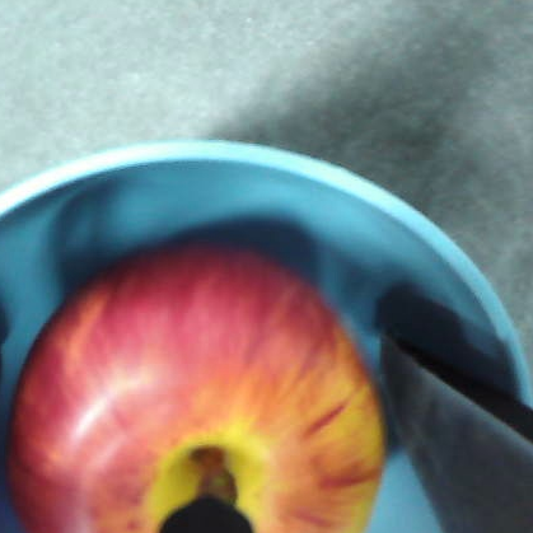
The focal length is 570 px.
### Pulling the blue bowl near column 5, row 267 to centre it in the picture: is the leading edge its right or left side?
right

### If the robot turned its wrist camera as little as possible so that the blue bowl near column 5, row 267 ended up dead centre, would it turn right or left?
left

